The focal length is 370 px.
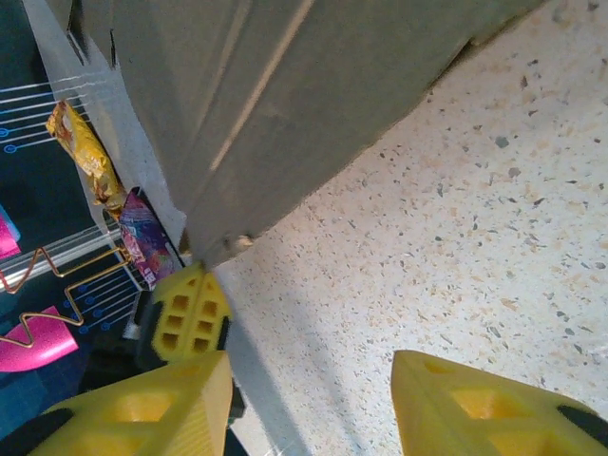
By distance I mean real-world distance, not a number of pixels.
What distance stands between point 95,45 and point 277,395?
390 millimetres

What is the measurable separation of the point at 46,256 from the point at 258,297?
0.724m

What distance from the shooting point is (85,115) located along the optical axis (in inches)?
19.04

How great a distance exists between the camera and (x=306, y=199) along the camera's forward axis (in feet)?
0.665

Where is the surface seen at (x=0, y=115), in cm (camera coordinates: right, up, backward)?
(-46.2, 17.6, -55.8)

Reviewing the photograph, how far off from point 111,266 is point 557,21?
963mm

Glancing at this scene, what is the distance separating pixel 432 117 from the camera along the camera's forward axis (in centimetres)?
12.7

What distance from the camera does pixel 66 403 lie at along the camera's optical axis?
0.067 meters

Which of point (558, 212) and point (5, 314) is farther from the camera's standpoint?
point (5, 314)

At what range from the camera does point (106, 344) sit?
0.823 ft

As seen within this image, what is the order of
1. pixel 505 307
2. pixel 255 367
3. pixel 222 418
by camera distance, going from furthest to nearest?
pixel 255 367, pixel 505 307, pixel 222 418

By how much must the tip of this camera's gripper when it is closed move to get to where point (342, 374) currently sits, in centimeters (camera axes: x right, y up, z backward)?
(2.5, -6.7, -17.1)

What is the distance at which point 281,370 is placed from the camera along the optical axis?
353 mm

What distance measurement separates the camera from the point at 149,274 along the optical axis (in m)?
0.470

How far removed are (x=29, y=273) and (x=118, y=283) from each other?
7.01 inches

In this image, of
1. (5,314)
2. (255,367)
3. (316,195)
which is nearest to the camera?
(316,195)

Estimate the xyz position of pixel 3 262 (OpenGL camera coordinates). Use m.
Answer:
(-0.645, -0.066, -0.785)

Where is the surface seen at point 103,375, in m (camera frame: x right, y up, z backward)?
(-0.125, -0.089, -0.227)

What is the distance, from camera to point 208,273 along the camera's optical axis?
243mm

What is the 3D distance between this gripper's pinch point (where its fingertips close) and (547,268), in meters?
0.085

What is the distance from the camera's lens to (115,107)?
377 millimetres

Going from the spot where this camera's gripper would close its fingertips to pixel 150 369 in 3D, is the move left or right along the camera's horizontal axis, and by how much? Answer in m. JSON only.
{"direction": "left", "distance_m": 0.091}

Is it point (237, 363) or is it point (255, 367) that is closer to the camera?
point (255, 367)

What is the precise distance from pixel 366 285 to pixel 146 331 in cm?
13.1

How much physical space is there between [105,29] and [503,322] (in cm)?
34.9

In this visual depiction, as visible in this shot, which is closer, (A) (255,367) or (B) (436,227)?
(B) (436,227)

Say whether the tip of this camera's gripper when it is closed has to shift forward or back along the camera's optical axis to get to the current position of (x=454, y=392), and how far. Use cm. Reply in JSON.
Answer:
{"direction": "back", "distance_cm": 2.4}
